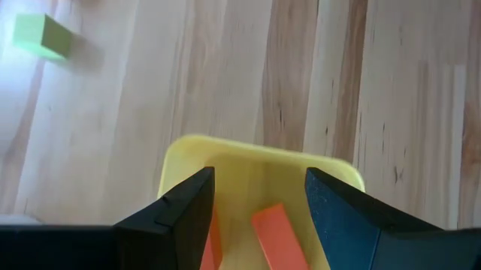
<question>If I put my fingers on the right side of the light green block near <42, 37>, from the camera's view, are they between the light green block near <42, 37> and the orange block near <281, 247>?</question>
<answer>Yes.</answer>
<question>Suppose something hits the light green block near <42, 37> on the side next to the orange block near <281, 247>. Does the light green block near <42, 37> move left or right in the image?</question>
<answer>Left.</answer>
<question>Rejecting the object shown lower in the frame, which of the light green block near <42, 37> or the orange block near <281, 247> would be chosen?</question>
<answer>The light green block.</answer>
